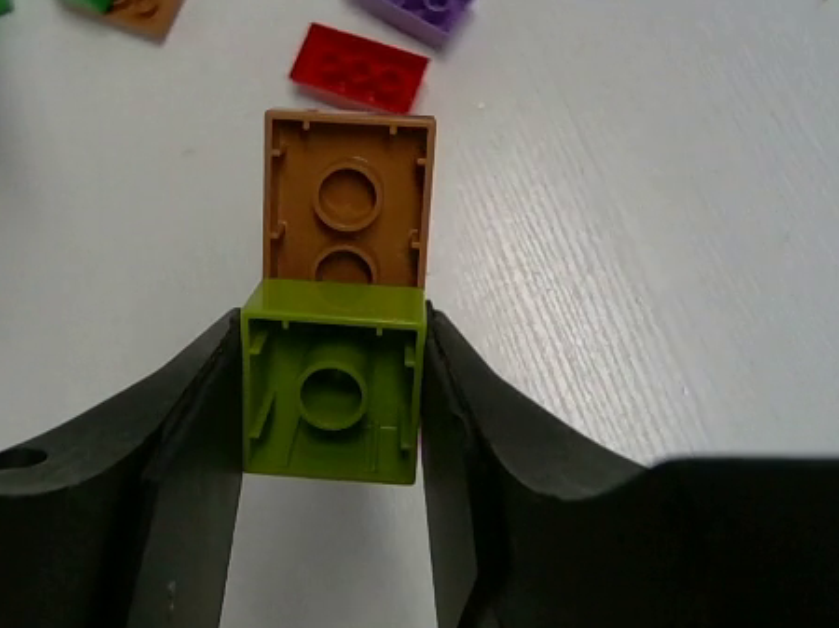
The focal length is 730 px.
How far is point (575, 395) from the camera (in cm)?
33.8
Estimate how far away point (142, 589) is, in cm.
7.1
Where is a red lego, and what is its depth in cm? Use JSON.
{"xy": [364, 75], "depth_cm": 36.0}
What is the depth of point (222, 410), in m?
0.110
